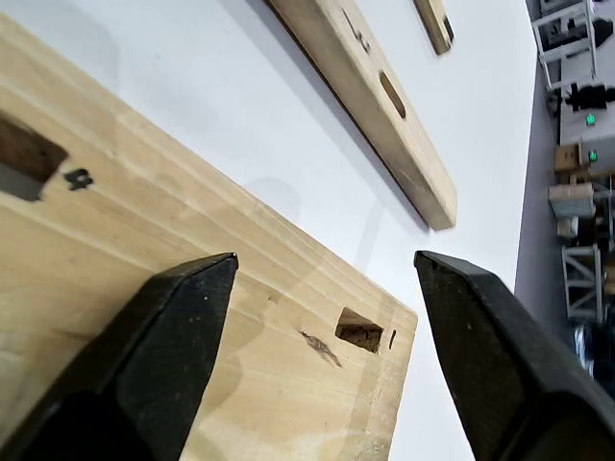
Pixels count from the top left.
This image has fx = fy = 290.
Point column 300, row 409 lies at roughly 11.2 centimetres from the camera.
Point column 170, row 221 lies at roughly 8.7 centimetres from the camera.
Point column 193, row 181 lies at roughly 9.2 centimetres from the camera.
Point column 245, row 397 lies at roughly 9.9 centimetres from the camera.
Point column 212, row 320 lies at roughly 8.4 centimetres from the camera.
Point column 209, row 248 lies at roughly 9.5 centimetres from the camera.
